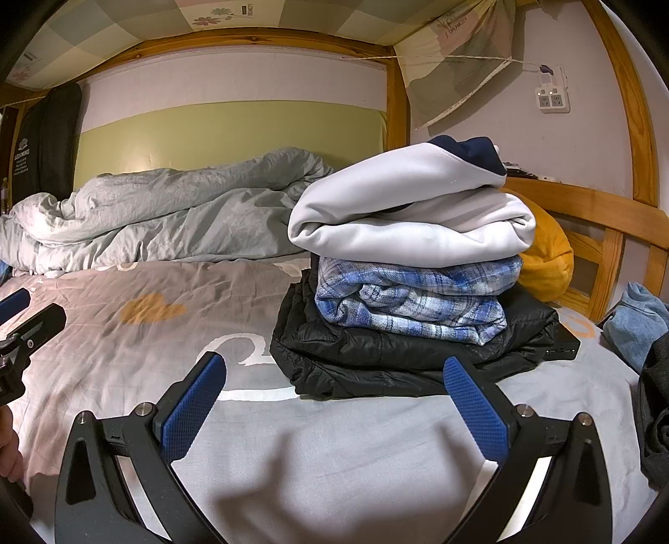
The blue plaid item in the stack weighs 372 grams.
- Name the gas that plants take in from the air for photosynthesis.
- Carbon dioxide
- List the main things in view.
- Bed, folded clothes, quilt, wooden frame, wall outlet, black bag, gripper jaws
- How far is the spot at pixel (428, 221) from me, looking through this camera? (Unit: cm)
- 17.6 cm.
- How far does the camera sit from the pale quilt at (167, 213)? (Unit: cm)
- 58.8 cm.
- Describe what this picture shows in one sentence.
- A stack of folded clothes sits on a bed with a rumpled quilt behind it, while black gripper jaws with blue pads reach in from the bottom edge.
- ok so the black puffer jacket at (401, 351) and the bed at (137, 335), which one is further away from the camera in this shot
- The bed.
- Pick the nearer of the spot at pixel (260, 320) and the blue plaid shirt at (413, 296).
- The blue plaid shirt at (413, 296).
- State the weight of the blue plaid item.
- 372 grams
